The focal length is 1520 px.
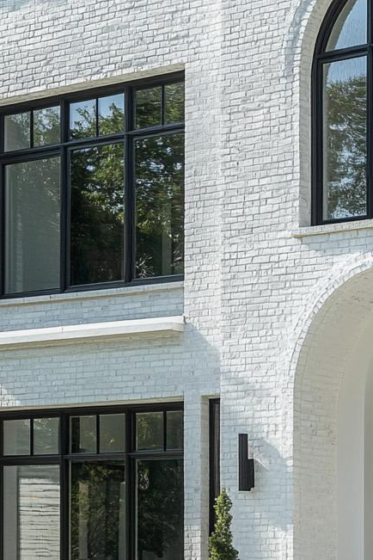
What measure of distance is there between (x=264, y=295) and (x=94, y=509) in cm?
353

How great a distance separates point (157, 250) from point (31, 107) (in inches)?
113

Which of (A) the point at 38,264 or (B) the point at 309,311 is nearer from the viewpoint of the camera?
(B) the point at 309,311

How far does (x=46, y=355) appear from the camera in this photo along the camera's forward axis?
59.6ft

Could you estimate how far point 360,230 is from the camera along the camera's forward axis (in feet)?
50.1

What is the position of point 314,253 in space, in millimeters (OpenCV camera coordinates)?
(1316, -275, 15627)

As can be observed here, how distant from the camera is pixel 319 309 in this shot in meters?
15.4

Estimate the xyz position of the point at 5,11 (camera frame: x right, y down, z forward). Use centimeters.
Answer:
(-229, -339, 1923)

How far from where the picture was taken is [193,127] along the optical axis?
17102 mm

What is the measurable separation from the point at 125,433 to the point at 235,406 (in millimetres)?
1988

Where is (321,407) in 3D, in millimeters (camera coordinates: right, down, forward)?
(1416, 1339, 15975)

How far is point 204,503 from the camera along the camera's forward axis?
16.5 m

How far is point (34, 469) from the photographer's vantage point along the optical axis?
18.4 metres

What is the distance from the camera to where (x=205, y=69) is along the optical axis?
17.1m

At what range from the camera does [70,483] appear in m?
17.9

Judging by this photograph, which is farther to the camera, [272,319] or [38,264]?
[38,264]

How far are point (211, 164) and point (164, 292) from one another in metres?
1.57

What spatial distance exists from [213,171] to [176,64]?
1414 mm

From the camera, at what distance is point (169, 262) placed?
17515 millimetres

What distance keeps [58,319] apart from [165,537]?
299 centimetres
